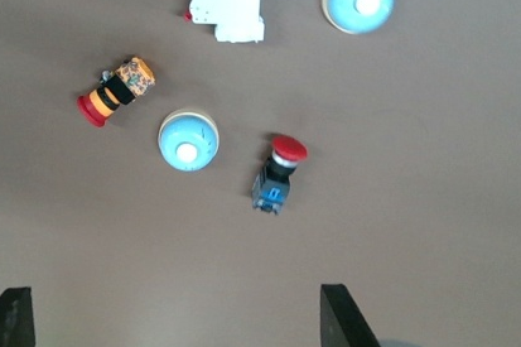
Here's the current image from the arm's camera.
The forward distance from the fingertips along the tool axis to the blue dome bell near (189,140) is 32.2 cm.
